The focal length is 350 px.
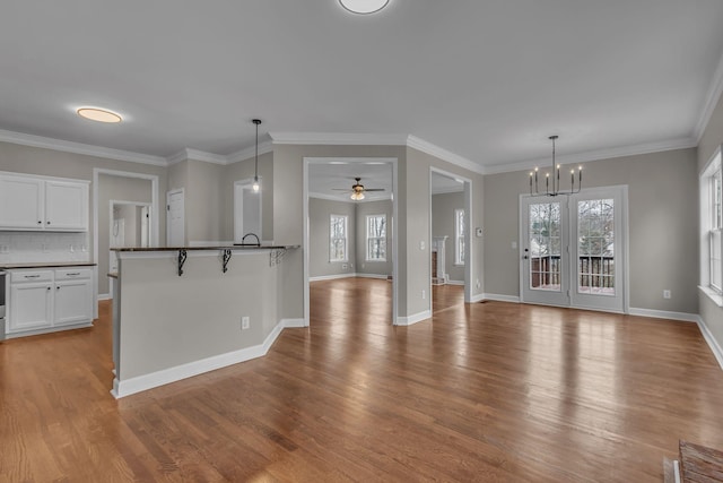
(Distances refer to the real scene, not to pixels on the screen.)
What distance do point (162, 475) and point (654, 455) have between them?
2.72m

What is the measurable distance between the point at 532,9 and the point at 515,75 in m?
0.96

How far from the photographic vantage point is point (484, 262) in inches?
287

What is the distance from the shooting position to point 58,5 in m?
2.29

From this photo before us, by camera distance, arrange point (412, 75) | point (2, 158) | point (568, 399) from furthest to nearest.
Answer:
1. point (2, 158)
2. point (412, 75)
3. point (568, 399)

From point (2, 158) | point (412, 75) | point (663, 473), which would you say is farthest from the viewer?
point (2, 158)

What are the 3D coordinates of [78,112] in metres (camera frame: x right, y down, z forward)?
(-3.28, -1.49, 4.11)

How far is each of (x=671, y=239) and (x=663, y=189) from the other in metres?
0.77

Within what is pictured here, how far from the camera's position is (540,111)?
4145mm

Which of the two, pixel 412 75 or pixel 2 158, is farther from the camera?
pixel 2 158

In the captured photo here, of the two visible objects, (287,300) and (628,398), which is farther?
(287,300)

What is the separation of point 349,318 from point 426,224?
1.90m

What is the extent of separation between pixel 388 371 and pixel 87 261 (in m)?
5.23

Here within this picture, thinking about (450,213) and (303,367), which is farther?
(450,213)

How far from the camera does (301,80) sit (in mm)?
3369

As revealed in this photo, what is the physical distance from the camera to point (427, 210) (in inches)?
219

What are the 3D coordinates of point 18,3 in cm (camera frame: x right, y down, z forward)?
(-220, -153, 228)

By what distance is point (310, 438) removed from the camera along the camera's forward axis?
7.20ft

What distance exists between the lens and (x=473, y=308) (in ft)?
20.9

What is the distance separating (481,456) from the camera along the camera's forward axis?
6.59ft

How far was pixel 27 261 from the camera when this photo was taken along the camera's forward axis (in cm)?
521

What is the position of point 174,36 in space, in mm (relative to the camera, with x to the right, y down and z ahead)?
(-1387, -1517, 2631)

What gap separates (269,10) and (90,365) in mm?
3636
